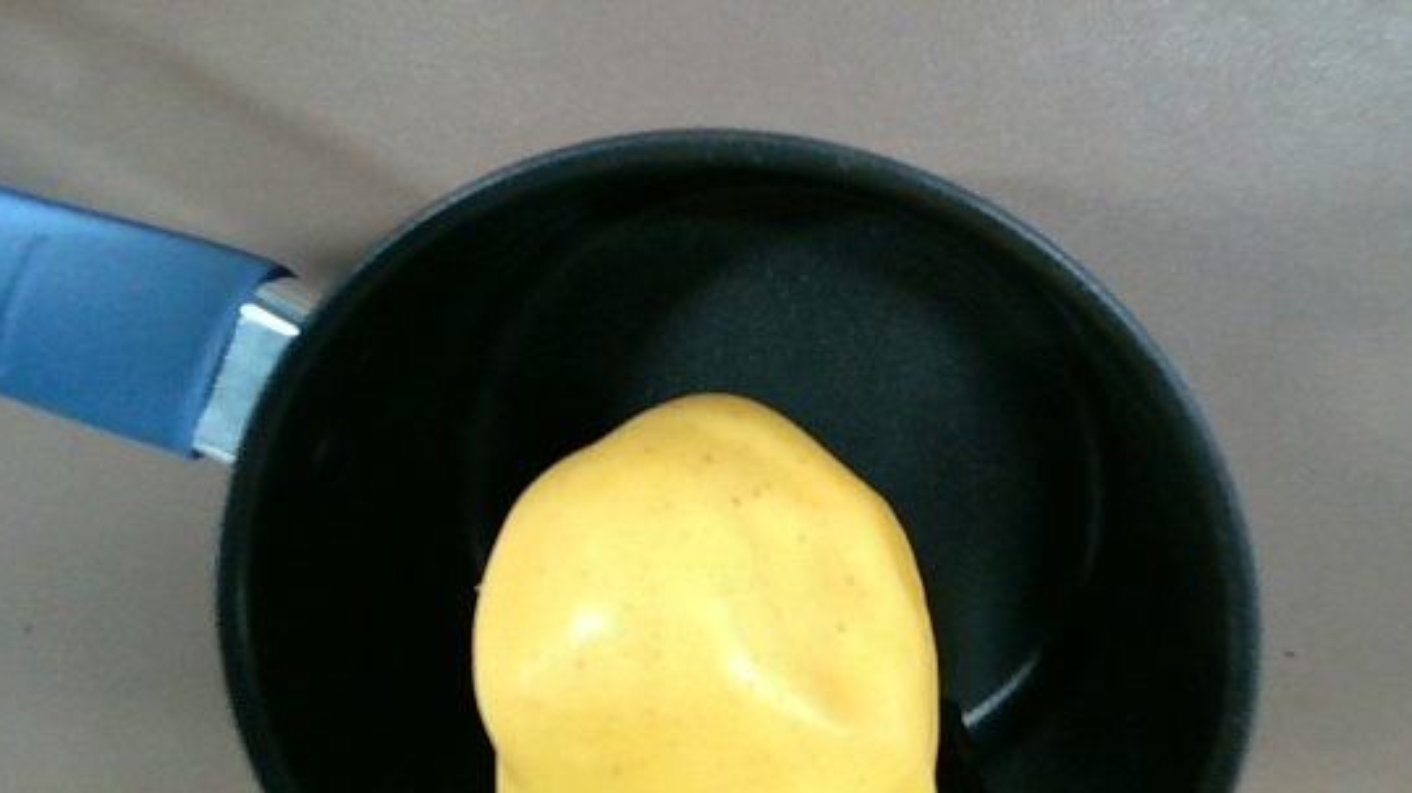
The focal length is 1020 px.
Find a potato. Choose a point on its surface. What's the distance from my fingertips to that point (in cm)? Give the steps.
Where the fingertips would meet: pixel (751, 749), depth: about 16.4 cm
Potato: pixel (708, 692), depth: about 10.1 cm
Forward = object depth - fingertip depth = 10.1 - 16.4 = -6.3 cm
Right of the fingertips: about 0.0 cm
Down from the fingertips: about -2.9 cm
Distance = sqrt(forward^2 + right^2 + down^2) = sqrt((-6.3)^2 + 0.0^2 + (-2.9)^2) = 6.9 cm
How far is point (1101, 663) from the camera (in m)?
0.225
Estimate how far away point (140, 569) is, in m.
0.264
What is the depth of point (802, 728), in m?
0.102
